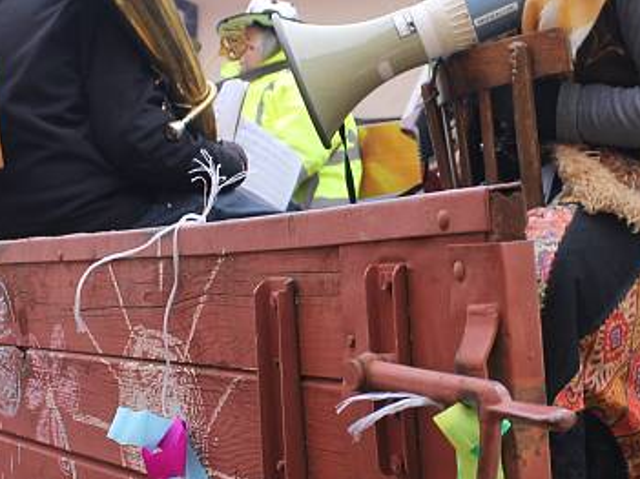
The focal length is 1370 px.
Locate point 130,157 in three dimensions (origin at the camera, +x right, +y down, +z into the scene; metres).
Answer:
(-0.44, -0.19, 3.22)

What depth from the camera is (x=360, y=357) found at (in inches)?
51.7

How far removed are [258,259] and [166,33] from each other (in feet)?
5.63

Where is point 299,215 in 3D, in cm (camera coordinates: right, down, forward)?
(-2, -2, 144)

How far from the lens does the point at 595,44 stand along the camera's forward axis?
92.4 inches

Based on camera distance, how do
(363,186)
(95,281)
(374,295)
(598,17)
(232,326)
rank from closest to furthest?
(374,295)
(232,326)
(95,281)
(598,17)
(363,186)

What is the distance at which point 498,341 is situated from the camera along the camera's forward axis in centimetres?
117

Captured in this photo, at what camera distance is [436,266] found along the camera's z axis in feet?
4.06

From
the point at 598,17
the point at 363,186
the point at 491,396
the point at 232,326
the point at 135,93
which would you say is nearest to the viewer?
the point at 491,396

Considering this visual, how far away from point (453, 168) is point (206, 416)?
3.35ft

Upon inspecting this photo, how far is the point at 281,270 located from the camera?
1501 millimetres

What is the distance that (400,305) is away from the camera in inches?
50.2

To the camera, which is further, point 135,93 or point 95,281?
point 135,93

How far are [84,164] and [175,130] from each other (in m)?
0.23

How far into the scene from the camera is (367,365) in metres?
1.30

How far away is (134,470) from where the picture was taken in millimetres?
1851

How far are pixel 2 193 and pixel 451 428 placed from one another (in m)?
2.28

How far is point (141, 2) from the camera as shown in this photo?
311 cm

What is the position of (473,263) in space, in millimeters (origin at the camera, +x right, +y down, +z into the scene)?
(132, 21, 1185)

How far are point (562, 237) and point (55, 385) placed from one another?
0.80m

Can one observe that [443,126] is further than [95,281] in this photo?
Yes

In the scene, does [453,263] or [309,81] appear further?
[309,81]

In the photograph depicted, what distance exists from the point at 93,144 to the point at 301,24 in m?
1.01
